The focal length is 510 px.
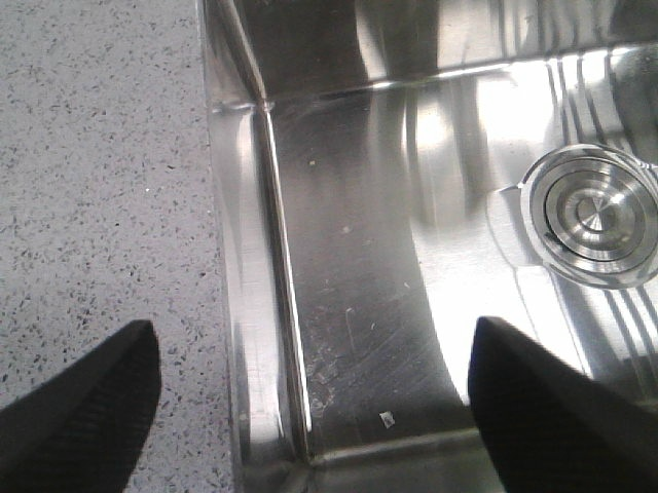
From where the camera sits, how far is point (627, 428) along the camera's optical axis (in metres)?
0.073

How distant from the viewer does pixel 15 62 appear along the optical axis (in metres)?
0.279

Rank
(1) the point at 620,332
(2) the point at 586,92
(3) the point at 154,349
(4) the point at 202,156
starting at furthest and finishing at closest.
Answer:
(2) the point at 586,92
(1) the point at 620,332
(4) the point at 202,156
(3) the point at 154,349

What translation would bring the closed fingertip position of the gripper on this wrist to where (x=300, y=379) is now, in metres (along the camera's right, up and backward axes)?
(-0.012, -0.089, -0.270)

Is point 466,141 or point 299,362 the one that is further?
point 466,141

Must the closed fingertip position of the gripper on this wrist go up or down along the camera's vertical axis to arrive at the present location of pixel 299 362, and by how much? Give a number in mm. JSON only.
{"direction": "down", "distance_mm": 75}

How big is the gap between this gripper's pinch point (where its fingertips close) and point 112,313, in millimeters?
141

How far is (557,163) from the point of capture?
1.517 ft

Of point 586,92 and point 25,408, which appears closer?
point 25,408

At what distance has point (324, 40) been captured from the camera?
41.7cm

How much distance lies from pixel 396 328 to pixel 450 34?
0.263 metres

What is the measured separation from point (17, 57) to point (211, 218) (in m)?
0.151

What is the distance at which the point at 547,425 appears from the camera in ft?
0.285

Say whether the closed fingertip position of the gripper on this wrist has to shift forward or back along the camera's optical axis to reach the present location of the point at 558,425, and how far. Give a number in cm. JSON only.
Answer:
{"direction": "back", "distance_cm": 3.8}

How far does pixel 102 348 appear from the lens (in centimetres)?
9.9

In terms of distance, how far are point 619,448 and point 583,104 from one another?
485 mm

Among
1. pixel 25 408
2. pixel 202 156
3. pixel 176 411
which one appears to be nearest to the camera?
pixel 25 408

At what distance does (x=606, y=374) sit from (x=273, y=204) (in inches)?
11.75

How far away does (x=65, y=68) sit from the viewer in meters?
0.275

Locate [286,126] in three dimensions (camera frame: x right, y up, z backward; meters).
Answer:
(-0.027, 0.089, -0.455)

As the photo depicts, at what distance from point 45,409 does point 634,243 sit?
0.471 m

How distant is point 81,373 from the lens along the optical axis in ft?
0.294

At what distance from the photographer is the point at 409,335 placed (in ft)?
1.310

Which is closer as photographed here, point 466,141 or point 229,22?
point 229,22

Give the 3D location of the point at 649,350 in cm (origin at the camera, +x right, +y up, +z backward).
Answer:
(27.1, -10.2, -41.4)

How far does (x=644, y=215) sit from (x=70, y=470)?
0.480 metres

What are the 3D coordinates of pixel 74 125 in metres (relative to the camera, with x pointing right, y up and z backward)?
(-0.124, 0.051, -0.262)
